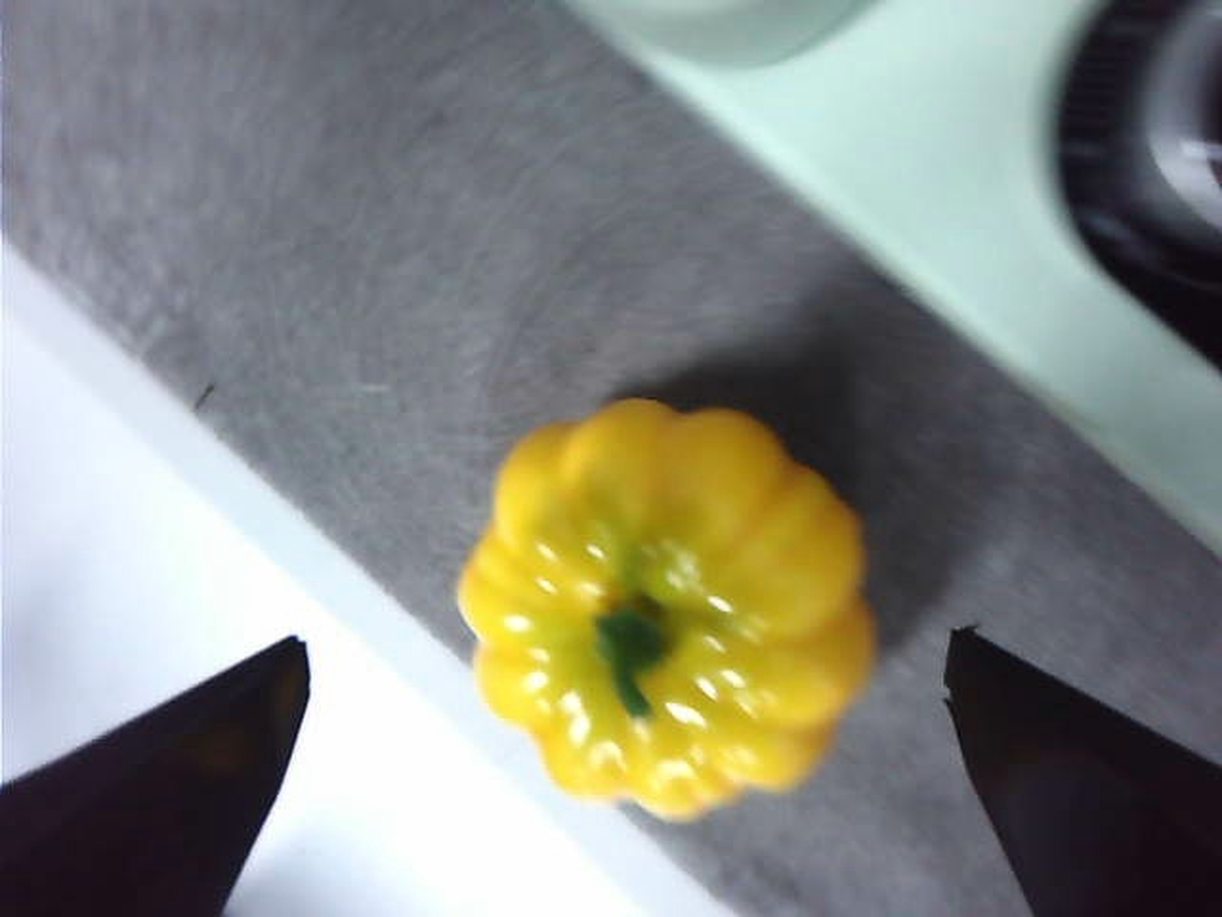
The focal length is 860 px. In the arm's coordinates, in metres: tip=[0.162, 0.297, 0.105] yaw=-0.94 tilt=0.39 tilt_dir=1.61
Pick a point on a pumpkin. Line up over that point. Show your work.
Pumpkin: at (667, 602)
Going straight down, the gripper lands at: (683, 601)
Error right in the image: about -0.003 m
Error up in the image: about -0.001 m
Image right, in the arm's axes = (cos(yaw), sin(yaw)) = (cos(-0.94), sin(-0.94)) = (0.590, -0.808)
Image up, in the arm's axes = (-sin(yaw), cos(yaw)) = (0.808, 0.590)
Move = error right * image right + error up * image up = -0.003 * (0.590, -0.808) + (-0.001) * (0.808, 0.590) = (-0.003, 0.002) m
Target = tip + move = (0.162, 0.297) + (-0.003, 0.002) = (0.159, 0.299) m
Distance to move = sqrt((-0.003)^2 + 0.002^2) = 0.004 m
Lined up already (within 0.02 m)? 0.004 < 0.02, so yes
